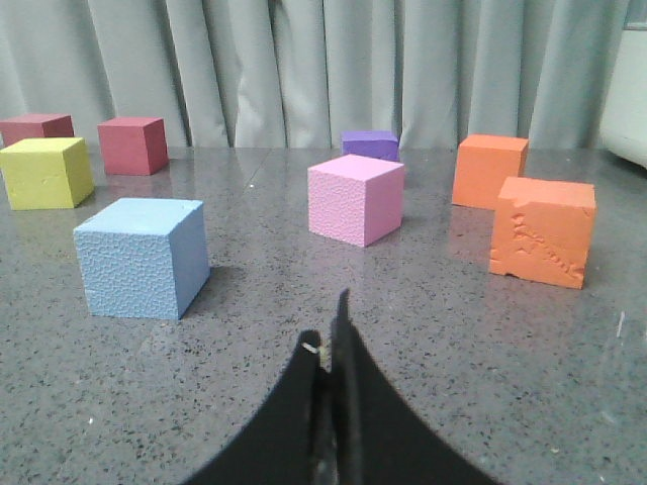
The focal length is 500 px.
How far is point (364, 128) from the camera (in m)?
0.761
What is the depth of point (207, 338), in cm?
29.9
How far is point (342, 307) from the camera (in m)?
0.143
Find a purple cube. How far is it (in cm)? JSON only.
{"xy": [367, 143], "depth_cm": 53.8}
